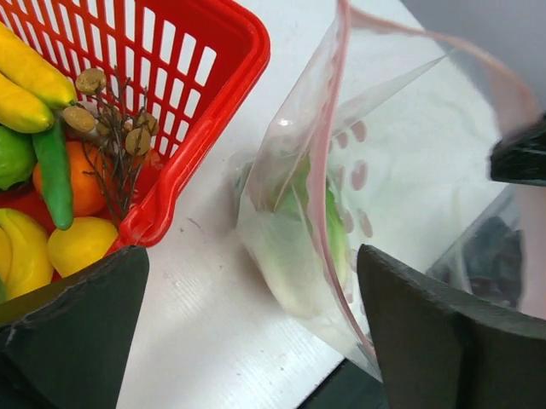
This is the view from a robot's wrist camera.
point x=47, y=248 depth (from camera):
12.7 inches.
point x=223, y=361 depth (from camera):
15.4 inches.
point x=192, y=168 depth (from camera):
7.3 inches.
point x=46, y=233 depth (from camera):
13.4 inches.
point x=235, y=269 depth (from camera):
16.6 inches.
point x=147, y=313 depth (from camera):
15.1 inches.
